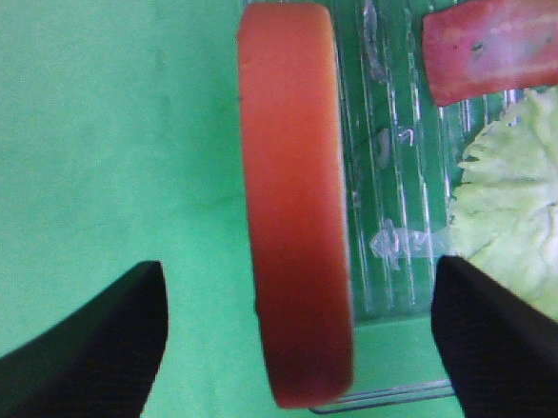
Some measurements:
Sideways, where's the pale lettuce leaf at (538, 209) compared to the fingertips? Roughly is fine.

4 in to the right

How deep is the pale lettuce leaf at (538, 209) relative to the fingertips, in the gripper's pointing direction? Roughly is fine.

4 in

